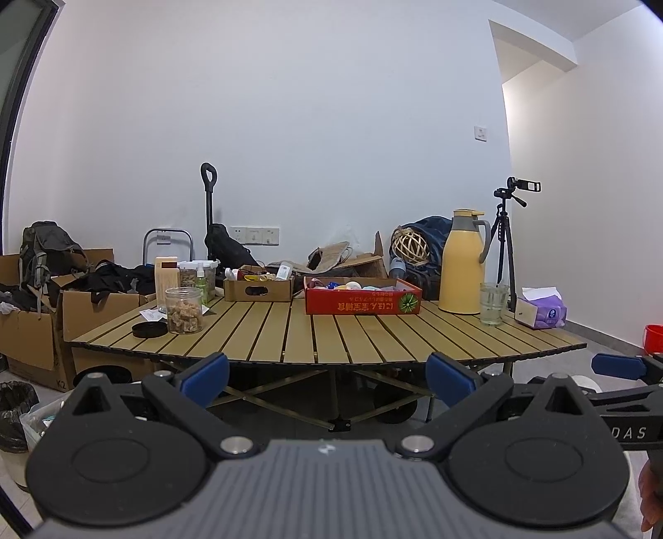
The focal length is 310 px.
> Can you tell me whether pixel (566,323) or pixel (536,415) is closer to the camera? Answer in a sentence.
The nearer one is pixel (536,415).
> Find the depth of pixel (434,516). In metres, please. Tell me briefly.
0.04 meters or so.
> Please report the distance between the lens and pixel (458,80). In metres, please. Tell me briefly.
Somewhere near 1.52 meters.
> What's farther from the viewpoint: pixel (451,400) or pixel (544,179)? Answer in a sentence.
I'd go with pixel (544,179).
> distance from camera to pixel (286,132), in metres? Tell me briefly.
Estimated at 1.49 meters.
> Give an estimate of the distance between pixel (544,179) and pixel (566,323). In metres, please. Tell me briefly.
1.33 meters or so.
